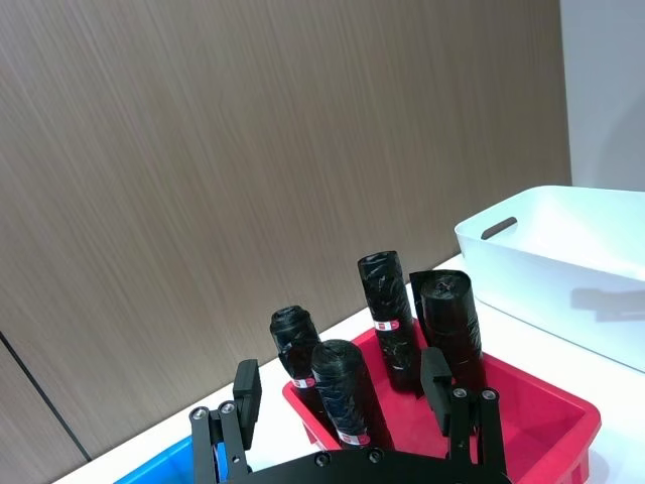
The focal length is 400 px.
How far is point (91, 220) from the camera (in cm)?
47.0
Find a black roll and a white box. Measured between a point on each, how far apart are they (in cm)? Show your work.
Black roll: pixel (344, 383), depth ~ 29.2 cm
White box: pixel (562, 269), depth ~ 42.1 cm
Offset in the image plane ~ 25.1 cm
Depth offset = 42.1 - 29.2 = 12.9 cm
Straight-line distance = sqrt(offset in the image plane**2 + depth offset**2) = sqrt(25.1**2 + 12.9**2) = 28.2 cm
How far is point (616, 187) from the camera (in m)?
0.788
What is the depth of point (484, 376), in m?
0.375
